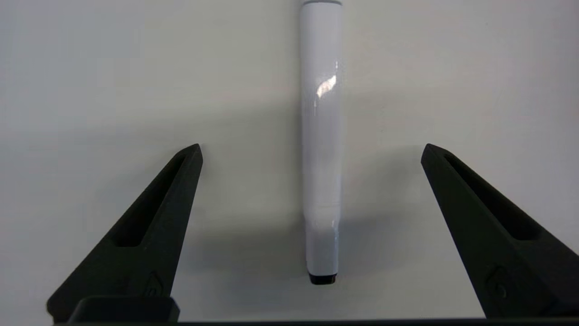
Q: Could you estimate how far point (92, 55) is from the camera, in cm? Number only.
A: 12.4
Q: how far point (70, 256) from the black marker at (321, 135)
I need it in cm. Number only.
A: 12.7
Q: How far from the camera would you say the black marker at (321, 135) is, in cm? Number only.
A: 13.0
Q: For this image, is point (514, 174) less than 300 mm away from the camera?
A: yes
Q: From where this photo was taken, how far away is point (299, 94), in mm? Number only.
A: 134
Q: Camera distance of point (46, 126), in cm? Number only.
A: 12.6
